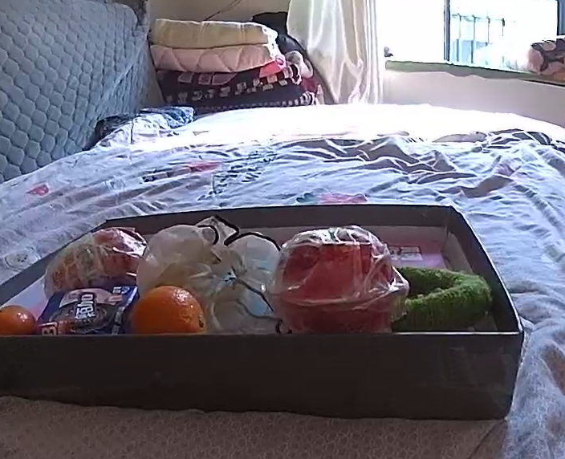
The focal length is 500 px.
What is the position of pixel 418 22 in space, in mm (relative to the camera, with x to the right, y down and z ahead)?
(912, -1553, 3265)

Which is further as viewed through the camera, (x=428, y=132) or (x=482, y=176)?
(x=428, y=132)

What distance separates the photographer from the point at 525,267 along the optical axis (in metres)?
0.327

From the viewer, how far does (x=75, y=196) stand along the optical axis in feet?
1.960

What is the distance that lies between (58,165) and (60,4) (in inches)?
30.61

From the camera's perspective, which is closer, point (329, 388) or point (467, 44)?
point (329, 388)

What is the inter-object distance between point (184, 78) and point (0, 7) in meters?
0.995

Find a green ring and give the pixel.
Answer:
[449,301]

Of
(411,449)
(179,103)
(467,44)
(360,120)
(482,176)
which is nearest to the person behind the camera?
(411,449)

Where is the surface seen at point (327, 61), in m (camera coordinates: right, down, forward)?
(0.222, -0.941, 2.614)

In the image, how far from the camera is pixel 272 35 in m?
2.011

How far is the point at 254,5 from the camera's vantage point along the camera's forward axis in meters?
2.688

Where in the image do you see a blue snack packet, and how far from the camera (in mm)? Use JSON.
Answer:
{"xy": [87, 310], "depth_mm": 248}

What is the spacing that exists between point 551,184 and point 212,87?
1.631 metres

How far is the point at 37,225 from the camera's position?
19.77 inches

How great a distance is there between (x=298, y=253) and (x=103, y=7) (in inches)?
69.41

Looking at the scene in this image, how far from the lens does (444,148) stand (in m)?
0.774

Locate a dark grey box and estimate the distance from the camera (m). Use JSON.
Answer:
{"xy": [235, 372], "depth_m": 0.191}

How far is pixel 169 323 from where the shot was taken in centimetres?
20.6

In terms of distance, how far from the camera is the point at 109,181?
25.20 inches
